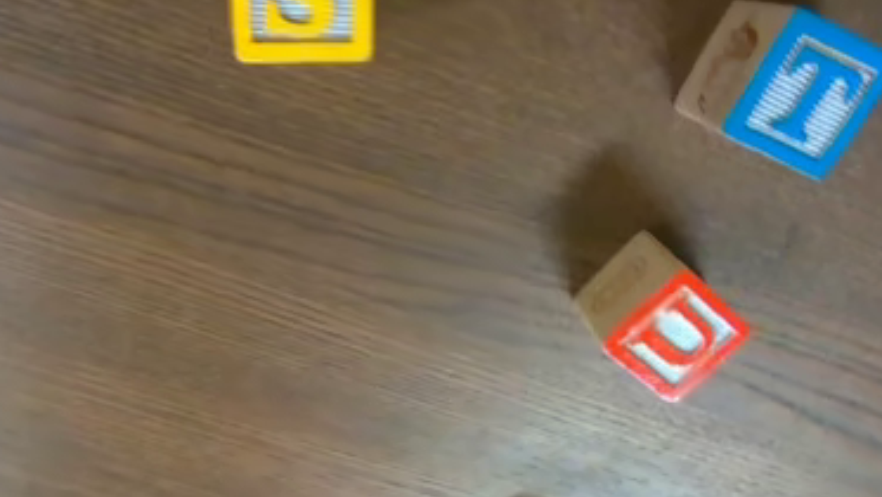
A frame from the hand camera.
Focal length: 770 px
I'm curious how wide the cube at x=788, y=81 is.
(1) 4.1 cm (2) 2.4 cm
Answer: (1)
